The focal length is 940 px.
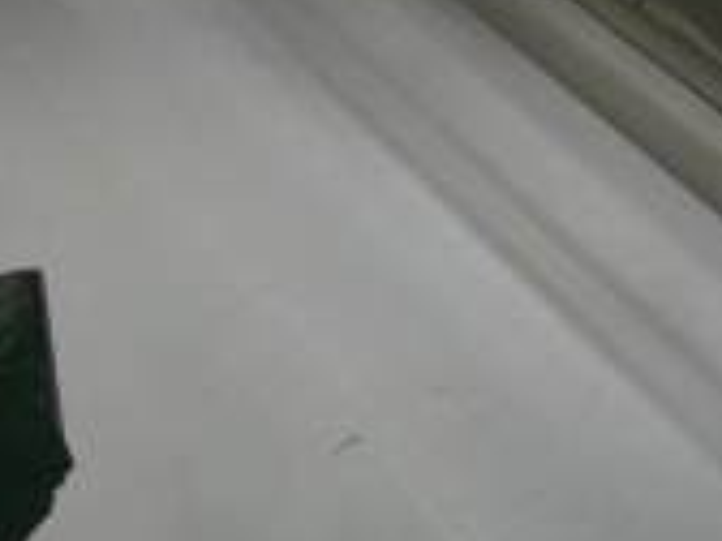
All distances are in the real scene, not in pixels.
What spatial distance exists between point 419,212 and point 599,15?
5.2 cm

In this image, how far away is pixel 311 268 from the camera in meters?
0.181

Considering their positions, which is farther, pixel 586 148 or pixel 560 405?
pixel 586 148

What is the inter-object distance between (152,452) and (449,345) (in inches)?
2.16

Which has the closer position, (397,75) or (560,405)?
(560,405)

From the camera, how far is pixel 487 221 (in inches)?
7.37

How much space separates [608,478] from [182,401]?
0.244 feet

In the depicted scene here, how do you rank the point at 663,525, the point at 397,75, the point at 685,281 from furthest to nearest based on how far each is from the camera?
the point at 397,75 → the point at 685,281 → the point at 663,525

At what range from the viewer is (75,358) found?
0.170m

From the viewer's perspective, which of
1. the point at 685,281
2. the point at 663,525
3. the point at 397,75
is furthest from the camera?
the point at 397,75

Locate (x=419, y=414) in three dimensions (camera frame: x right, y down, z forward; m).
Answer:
(0.010, 0.025, 0.164)

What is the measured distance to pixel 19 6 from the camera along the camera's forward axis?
22.1cm

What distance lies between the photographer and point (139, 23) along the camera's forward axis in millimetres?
218

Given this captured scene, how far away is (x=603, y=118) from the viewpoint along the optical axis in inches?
7.97

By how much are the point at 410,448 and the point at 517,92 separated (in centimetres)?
8.8

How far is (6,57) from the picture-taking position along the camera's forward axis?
21.1 centimetres

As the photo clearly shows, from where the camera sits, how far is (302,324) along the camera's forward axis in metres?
0.174

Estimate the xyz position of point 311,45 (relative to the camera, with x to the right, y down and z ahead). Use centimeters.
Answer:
(-1.1, -5.2, 21.4)

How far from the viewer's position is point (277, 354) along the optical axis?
0.171m

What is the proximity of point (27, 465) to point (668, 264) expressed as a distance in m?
0.132

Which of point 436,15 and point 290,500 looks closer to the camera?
point 290,500

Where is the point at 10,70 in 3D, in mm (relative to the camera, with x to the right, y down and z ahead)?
(-76, -44, 209)

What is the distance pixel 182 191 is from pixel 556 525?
0.319 feet
